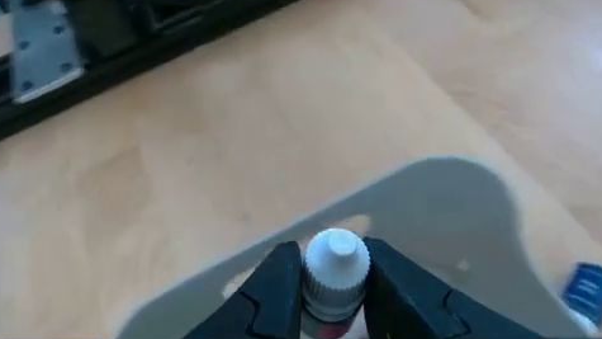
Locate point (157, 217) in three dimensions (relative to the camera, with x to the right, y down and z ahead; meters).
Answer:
(-0.086, 0.029, 0.243)

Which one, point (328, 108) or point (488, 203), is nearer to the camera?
point (488, 203)

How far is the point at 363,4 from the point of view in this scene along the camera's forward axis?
12.56 inches

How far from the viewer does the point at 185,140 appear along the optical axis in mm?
273

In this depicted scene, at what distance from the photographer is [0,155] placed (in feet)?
0.977

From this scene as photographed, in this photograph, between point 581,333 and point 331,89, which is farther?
point 331,89

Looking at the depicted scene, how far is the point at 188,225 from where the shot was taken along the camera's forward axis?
23.6 centimetres

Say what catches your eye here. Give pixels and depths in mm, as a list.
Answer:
- small white-capped food coloring bottle [332, 279]: 83 mm

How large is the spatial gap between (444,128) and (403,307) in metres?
0.188

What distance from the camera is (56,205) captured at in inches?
10.30

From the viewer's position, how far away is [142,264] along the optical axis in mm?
227

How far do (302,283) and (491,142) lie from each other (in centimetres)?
18.3

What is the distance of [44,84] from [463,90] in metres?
0.293

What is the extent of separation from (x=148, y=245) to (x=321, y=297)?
0.175m

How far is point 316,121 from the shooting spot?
0.862 feet

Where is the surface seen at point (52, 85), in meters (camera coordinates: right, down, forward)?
(-0.184, -0.062, 0.298)

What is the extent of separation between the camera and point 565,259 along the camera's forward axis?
19.0 cm

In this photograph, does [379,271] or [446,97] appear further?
[446,97]
